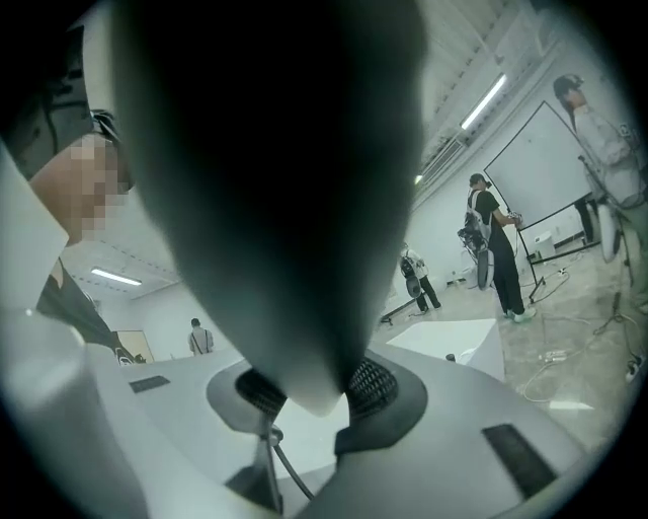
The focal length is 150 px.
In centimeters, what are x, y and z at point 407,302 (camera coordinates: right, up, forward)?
(233.0, -115.0, 379.8)

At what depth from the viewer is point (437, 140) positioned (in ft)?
6.413

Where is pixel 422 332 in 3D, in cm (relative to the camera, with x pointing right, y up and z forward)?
(84.2, -60.8, 108.0)

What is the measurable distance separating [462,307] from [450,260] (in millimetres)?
1800

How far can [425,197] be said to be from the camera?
3273 millimetres

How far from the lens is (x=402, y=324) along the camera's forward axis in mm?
2697

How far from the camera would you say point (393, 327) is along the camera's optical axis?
2764mm

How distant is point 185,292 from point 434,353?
176.11 inches

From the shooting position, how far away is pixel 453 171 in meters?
2.361

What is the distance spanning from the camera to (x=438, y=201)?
315.6 cm

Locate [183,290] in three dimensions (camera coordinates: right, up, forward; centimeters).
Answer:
(-326.3, -70.1, 283.6)

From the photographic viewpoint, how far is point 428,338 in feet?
3.253

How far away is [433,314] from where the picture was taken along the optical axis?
2393mm

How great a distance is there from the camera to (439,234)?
134.43 inches

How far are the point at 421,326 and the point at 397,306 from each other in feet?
9.566
